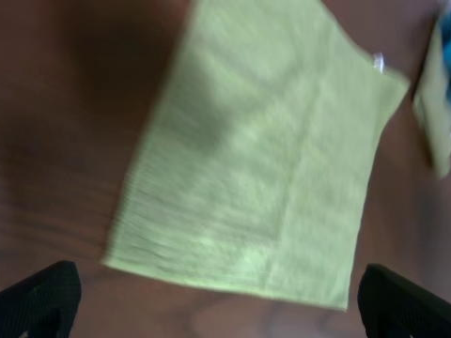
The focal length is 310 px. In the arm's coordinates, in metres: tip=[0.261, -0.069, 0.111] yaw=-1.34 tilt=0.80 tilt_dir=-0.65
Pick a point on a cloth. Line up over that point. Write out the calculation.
Cloth: pixel (238, 222)
Going straight down, the gripper lands at: (93, 225)
Gap right in the image: about 0.119 m
Gap up in the image: about -0.008 m
Image right, in the arm's axes = (cos(yaw), sin(yaw)) = (cos(-1.34), sin(-1.34)) = (0.229, -0.973)
Image up, in the arm's axes = (-sin(yaw), cos(yaw)) = (0.973, 0.229)
Move = gap right * image right + gap up * image up = 0.119 * (0.229, -0.973) + (-0.008) * (0.973, 0.229) = (0.019, -0.118) m
New position = tip + move = (0.261, -0.069) + (0.019, -0.118) = (0.280, -0.187) m
Length of the move = sqrt(0.019^2 + (-0.118)^2) = 0.120 m
Lined up before the move (within 0.02 m)? 0.120 >= 0.02, so no
